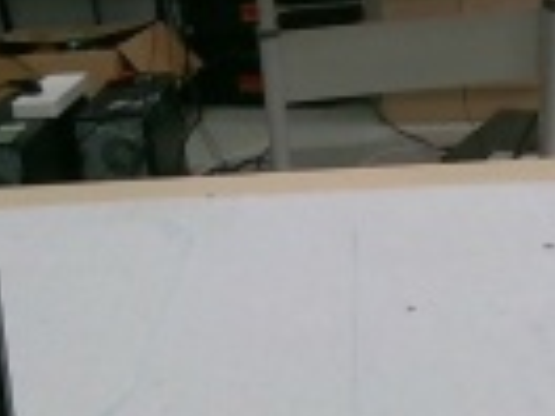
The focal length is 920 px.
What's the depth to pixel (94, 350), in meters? 0.330 m
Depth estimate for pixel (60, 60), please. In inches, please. 105.1 in
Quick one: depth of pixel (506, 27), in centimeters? 202.1 cm
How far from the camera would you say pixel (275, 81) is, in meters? 1.956 m
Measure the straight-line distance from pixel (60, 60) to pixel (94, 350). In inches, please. 96.4 in
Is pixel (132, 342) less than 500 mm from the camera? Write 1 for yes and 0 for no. 1
